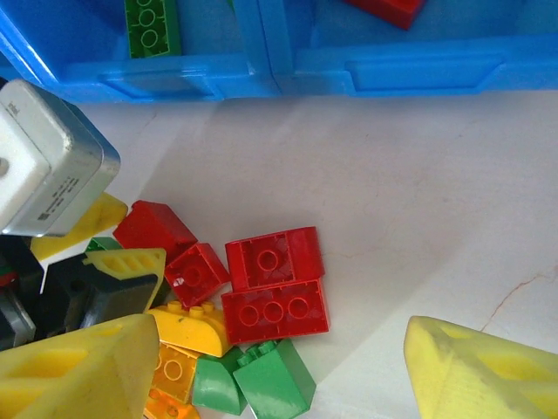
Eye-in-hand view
which one's farther from the fingertips, the translucent blue three-compartment plastic tray at x=270, y=48 or the red lego at x=285, y=257?
Answer:
the translucent blue three-compartment plastic tray
which way does the translucent blue three-compartment plastic tray at x=270, y=48 move in the image to get to the green lego brick at x=274, y=379, up or down?
Answer:
down
